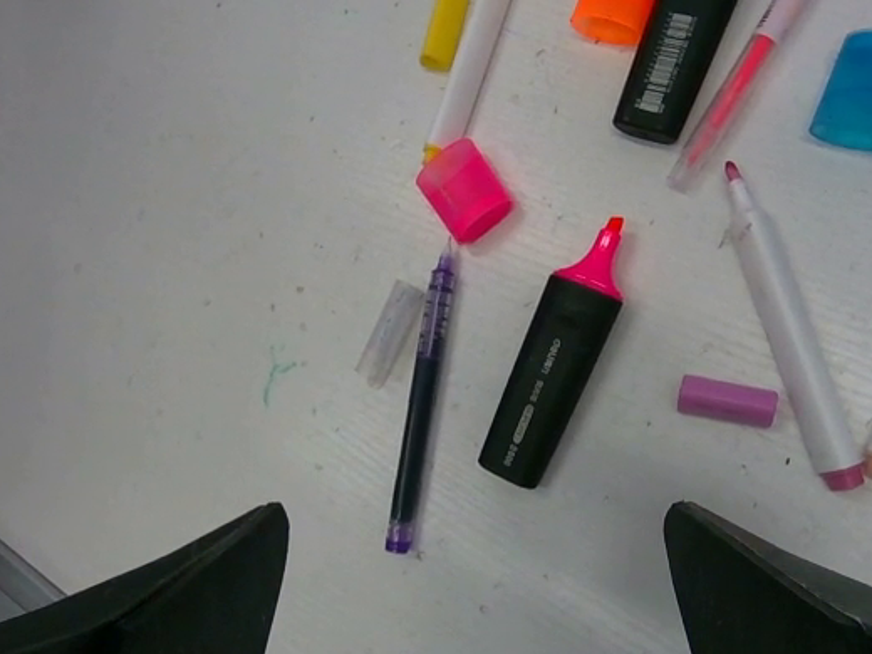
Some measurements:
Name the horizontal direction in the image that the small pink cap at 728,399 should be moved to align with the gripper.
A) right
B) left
B
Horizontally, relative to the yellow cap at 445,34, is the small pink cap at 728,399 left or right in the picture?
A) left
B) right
B
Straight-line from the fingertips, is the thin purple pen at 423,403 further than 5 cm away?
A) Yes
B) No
A
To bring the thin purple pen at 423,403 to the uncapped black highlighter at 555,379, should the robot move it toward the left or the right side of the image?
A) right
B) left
A
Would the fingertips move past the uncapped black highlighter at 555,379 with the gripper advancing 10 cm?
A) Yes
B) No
A
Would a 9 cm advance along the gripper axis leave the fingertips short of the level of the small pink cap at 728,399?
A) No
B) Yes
A
